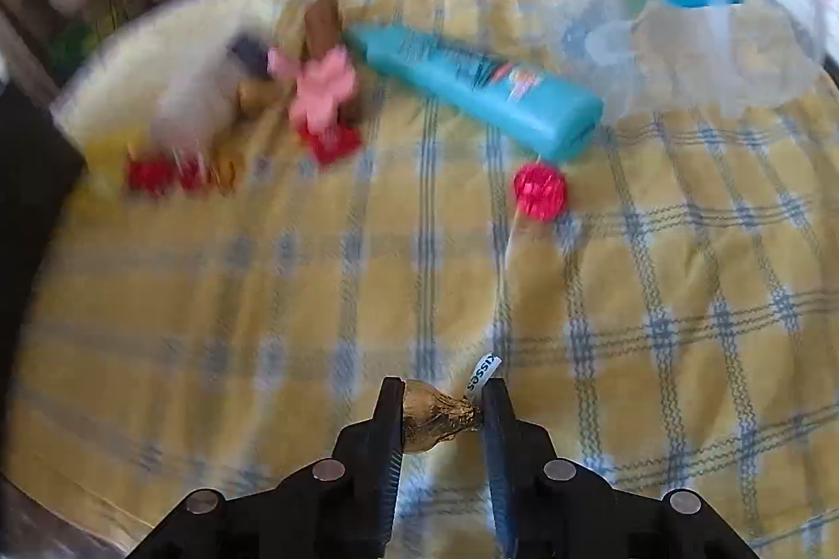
Q: If this picture were rotated 180 degrees, would the teal tube end up to the right or left of the flower clip?
A: left
Q: If the flower clip's image x-coordinate (increasing rightward) were mistakenly reported using the red candy at (x=538, y=192)'s, would the value be too small or too large?
A: too large
Q: To protect a centred gripper from the yellow checked cloth at (x=680, y=321), on which side should a bumper pad go, left or right?
A: right
